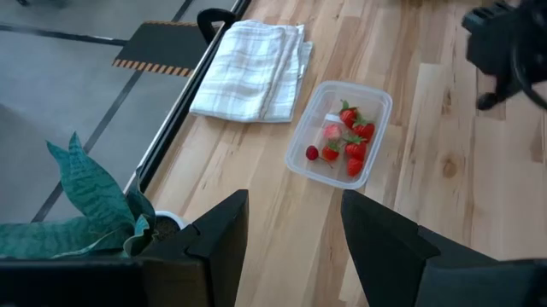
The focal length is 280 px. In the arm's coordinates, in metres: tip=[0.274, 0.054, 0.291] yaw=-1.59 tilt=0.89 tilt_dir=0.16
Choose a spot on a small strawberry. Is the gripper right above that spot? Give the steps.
Small strawberry: at (348, 112)
Where the gripper would land: (332, 281)
Offset right in the picture ≈ 0.051 m
Offset up in the picture ≈ 0.251 m
Picture right, in the arm's axes = (cos(yaw), sin(yaw)) = (cos(-1.59), sin(-1.59)) = (-0.019, -1.000)
Picture up, in the arm's axes = (-sin(yaw), cos(yaw)) = (1.000, -0.019)
Move = offset right × picture right + offset up × picture up = 0.051 × (-0.019, -1.000) + 0.251 × (1.000, -0.019) = (0.250, -0.056) m
Target = tip + move = (0.274, 0.054) + (0.250, -0.056) = (0.524, -0.002) m
Distance to move = √(0.250² + (-0.056)²) = 0.256 m
Lined up (within 0.02 m)? 0.256 ≥ 0.02, so no
